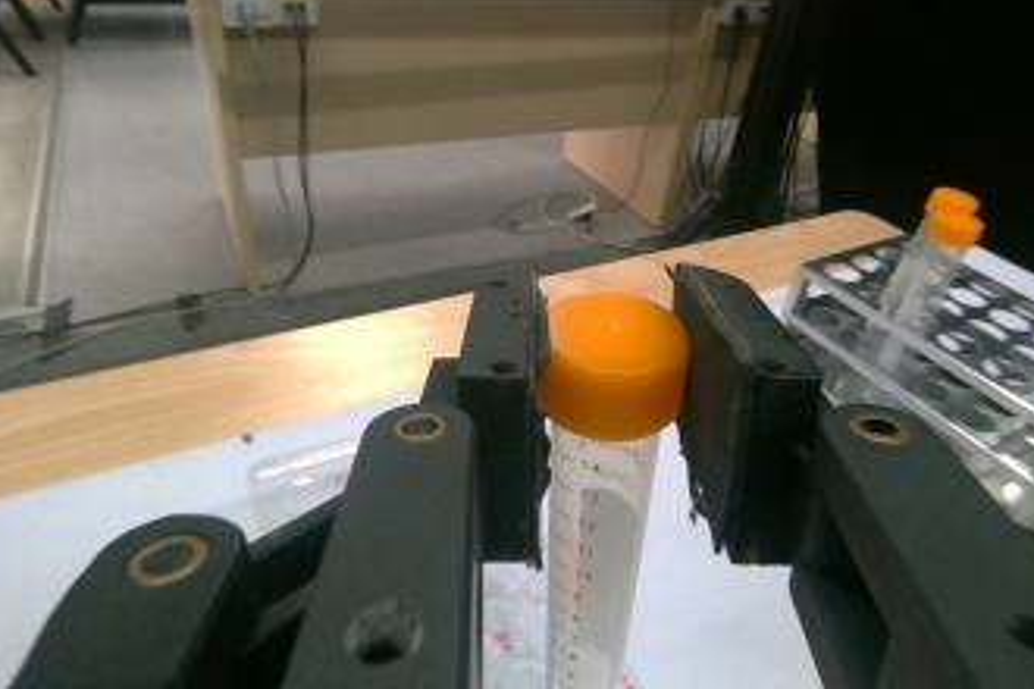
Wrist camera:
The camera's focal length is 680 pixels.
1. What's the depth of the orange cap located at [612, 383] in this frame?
8.8 cm.
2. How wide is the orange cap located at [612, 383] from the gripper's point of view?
1.9 cm.
